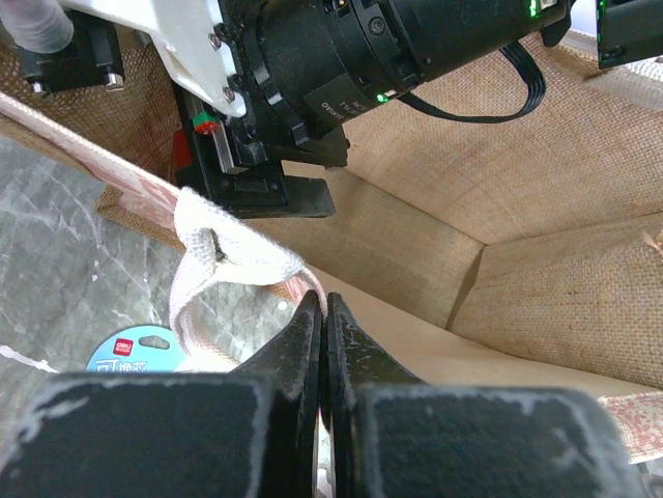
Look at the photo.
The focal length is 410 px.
[request] distance from camera to the point at [352, 256]? [millimetres] Answer in a sentence.
[reply] The camera's distance to the point at [352, 256] comes out to 368mm.
[request] checking depth order, the point at [484, 100] or the point at [106, 337] nearer the camera? Answer in a sentence.
[reply] Out of the point at [484, 100] and the point at [106, 337], closest to the camera is the point at [484, 100].
[request] camera distance: the point at [423, 16] less than the point at [124, 258]?
[reply] Yes.
[request] what is distance of the point at [395, 156] to the camera
[millimetres] Answer in a sentence.
[reply] From the viewpoint of this photo, the point at [395, 156] is 331mm away.
[request] From the point at [423, 16], how far is the point at [124, 258]? [millimetres] Tell me briefly.
[reply] Straight-line distance, the point at [423, 16] to the point at [124, 258]: 274mm.
